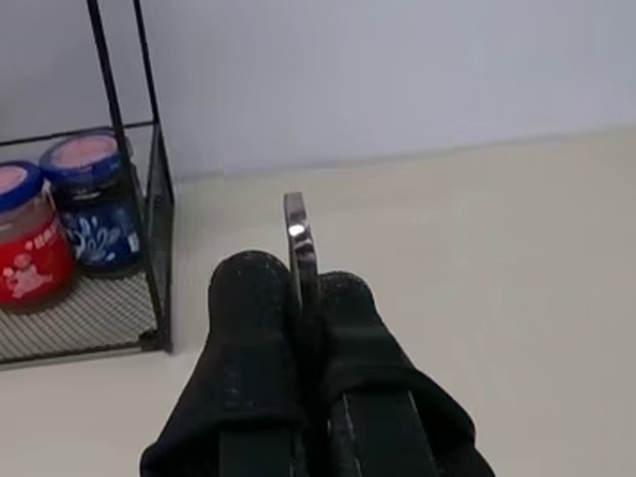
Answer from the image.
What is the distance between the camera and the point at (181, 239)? About 51.4 cm
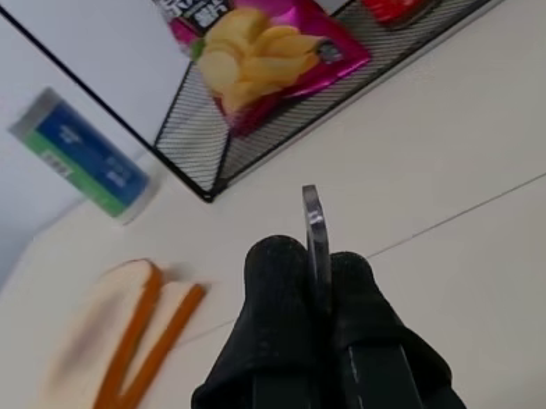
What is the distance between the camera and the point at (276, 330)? About 7.1 cm
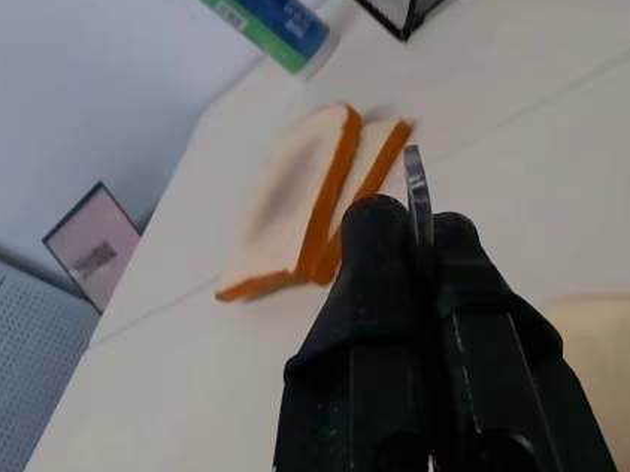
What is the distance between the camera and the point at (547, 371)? About 6.6 cm
